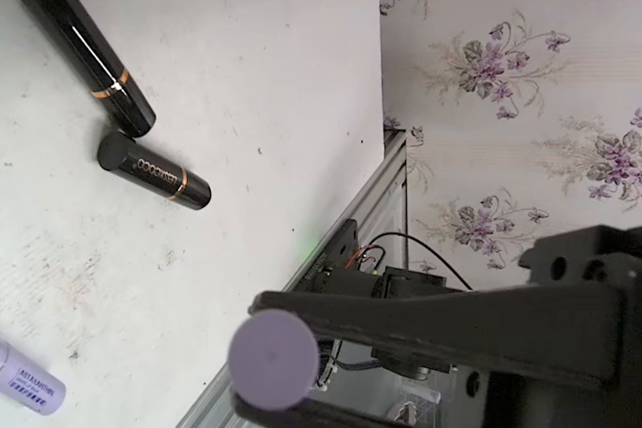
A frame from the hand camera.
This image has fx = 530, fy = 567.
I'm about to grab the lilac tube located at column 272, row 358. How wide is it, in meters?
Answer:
0.017 meters
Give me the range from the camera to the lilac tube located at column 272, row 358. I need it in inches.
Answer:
3.8 inches
